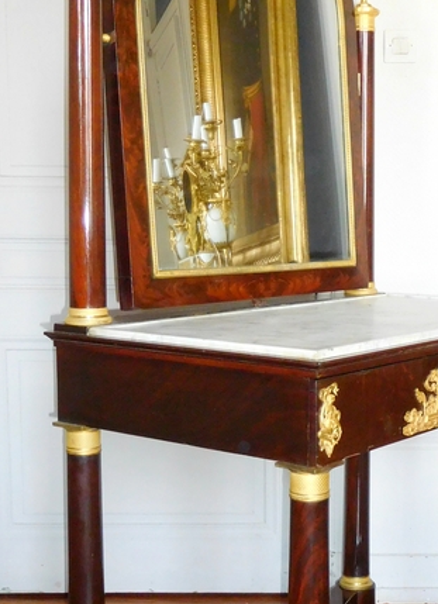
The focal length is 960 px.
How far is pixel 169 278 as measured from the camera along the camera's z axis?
5.72ft

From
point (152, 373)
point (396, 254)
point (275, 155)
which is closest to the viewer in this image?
point (152, 373)

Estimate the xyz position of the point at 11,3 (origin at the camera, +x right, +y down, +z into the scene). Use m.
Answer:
(-0.54, -0.78, 2.60)

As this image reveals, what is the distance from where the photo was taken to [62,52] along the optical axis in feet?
8.54

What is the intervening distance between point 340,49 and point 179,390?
1.00 meters

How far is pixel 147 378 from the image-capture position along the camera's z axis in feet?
5.23

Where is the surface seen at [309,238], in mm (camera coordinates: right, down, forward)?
(193, -135, 2065)

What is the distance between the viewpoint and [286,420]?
1.42m

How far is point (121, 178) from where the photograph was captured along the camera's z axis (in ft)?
5.56

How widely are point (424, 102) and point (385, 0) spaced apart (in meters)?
0.29

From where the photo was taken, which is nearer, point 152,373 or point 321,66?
point 152,373

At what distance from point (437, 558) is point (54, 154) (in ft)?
5.04

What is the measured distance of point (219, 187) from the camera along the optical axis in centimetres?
188

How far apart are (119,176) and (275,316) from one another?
389 mm

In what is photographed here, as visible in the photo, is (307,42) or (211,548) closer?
(307,42)

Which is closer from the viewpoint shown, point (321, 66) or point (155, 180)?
point (155, 180)

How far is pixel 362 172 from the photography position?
2.21 m

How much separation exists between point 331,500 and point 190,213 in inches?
44.9

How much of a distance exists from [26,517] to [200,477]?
500mm

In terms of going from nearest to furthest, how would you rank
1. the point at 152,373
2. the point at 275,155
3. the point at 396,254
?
the point at 152,373
the point at 275,155
the point at 396,254

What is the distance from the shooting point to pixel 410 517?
2.67m

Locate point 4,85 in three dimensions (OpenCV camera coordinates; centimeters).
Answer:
(-56, -57, 261)

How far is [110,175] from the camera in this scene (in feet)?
5.68
